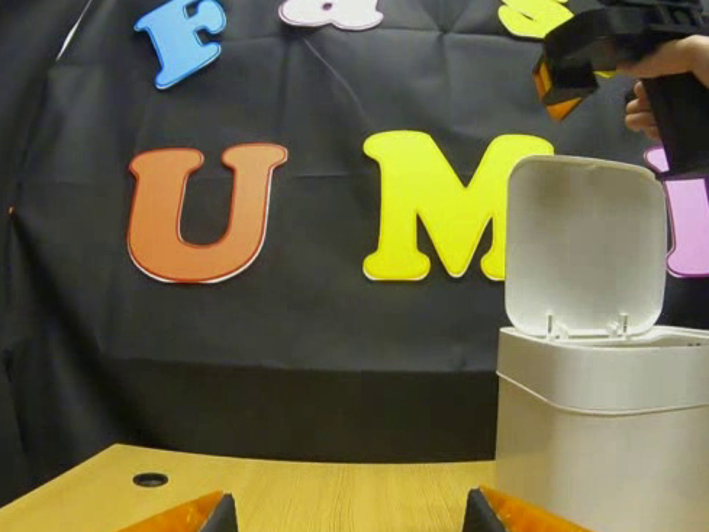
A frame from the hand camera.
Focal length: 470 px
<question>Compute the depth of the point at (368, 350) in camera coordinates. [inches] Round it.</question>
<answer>28 inches</answer>
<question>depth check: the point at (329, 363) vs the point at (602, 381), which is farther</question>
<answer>The point at (329, 363)</answer>
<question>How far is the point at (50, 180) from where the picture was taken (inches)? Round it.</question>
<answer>29 inches</answer>
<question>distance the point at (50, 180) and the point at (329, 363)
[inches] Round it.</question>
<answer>26 inches</answer>
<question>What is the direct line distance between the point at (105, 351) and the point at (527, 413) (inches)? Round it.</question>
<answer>27 inches</answer>
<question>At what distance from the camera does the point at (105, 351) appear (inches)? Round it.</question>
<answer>28 inches</answer>
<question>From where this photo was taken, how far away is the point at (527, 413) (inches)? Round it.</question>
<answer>12 inches</answer>
